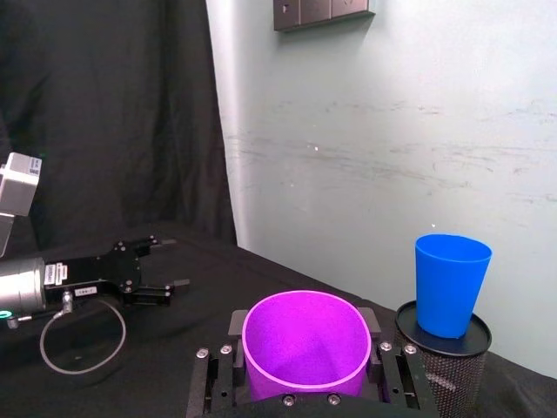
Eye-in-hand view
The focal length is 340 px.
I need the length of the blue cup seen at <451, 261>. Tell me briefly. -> close to 4 inches
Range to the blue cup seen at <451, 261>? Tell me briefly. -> It's about 11 inches away.
